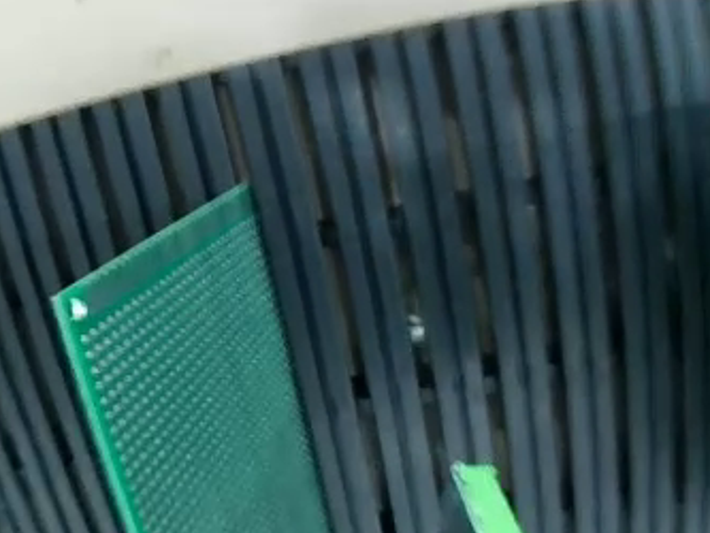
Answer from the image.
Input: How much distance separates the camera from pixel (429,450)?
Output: Approximately 18.9 centimeters.
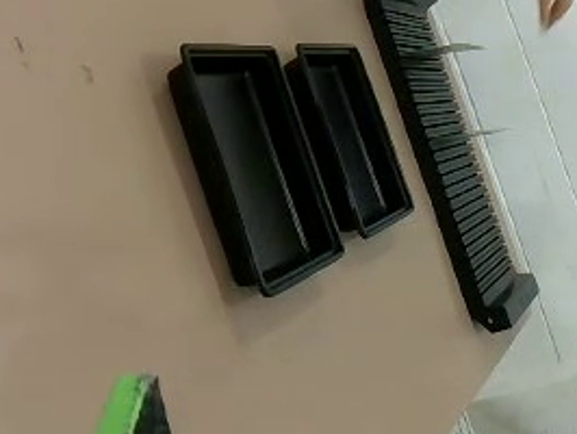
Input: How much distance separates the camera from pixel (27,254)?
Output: Approximately 41.8 centimeters.
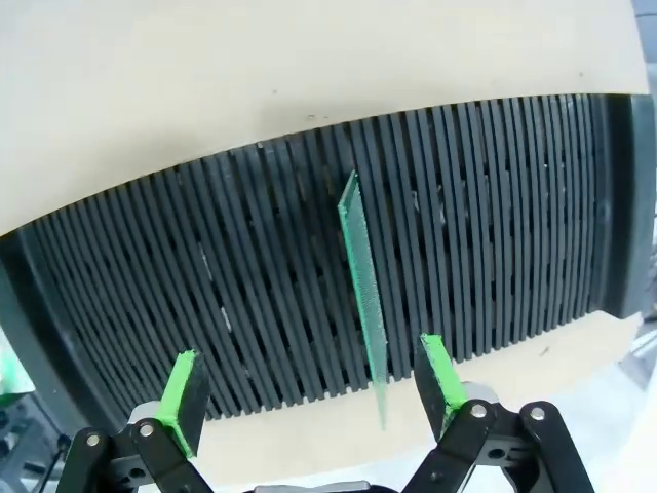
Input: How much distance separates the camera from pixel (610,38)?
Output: Approximately 20.2 centimeters.
